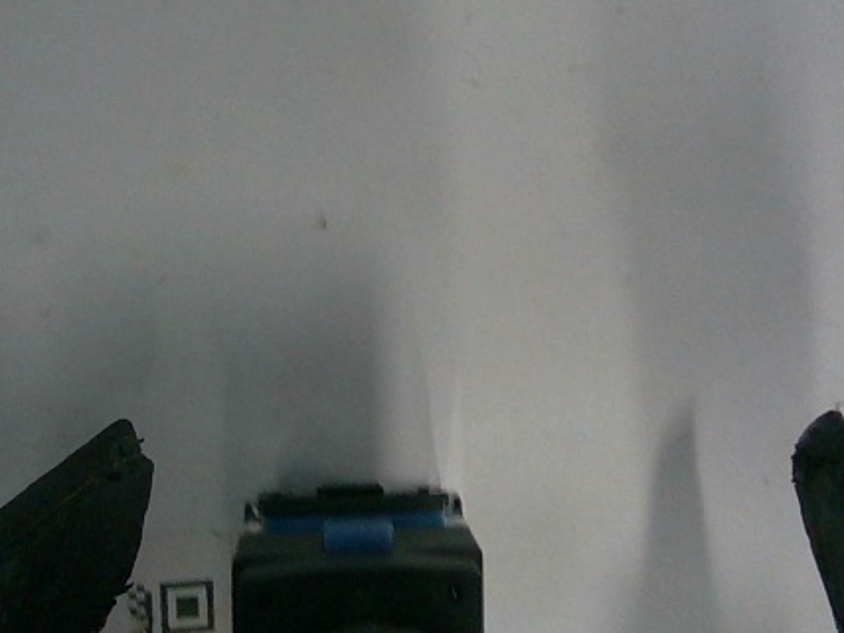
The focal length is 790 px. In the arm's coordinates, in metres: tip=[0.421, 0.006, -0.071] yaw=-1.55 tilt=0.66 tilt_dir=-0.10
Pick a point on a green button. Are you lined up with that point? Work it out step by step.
Green button: pixel (358, 614)
Going straight down, the gripper lands at: (445, 435)
Offset right in the image ≈ -0.013 m
Offset up in the image ≈ -0.019 m
Image right, in the arm's axes = (cos(yaw), sin(yaw)) = (cos(-1.55), sin(-1.55)) = (0.021, -1.000)
Image up, in the arm's axes = (-sin(yaw), cos(yaw)) = (1.000, 0.021)
Move = offset right · image right + offset up · image up = -0.013 · (0.021, -1.000) + (-0.019) · (1.000, 0.021) = (-0.019, 0.013) m
Target = tip + move = (0.421, 0.006) + (-0.019, 0.013) = (0.402, 0.019) m
Length of the move = √((-0.019)² + 0.013²) = 0.023 m
Lined up (within 0.02 m)? 0.023 ≥ 0.02, so no
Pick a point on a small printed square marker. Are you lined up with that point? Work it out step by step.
Small printed square marker: pixel (182, 614)
Going straight down, the gripper lands at: (445, 435)
Offset right in the image ≈ -0.039 m
Offset up in the image ≈ -0.026 m
Image right, in the arm's axes = (cos(yaw), sin(yaw)) = (cos(-1.55), sin(-1.55)) = (0.021, -1.000)
Image up, in the arm's axes = (-sin(yaw), cos(yaw)) = (1.000, 0.021)
Move = offset right · image right + offset up · image up = -0.039 · (0.021, -1.000) + (-0.026) · (1.000, 0.021) = (-0.027, 0.038) m
Target = tip + move = (0.421, 0.006) + (-0.027, 0.038) = (0.394, 0.044) m
Length of the move = √((-0.027)² + 0.038²) = 0.047 m
Lined up (within 0.02 m)? 0.047 ≥ 0.02, so no
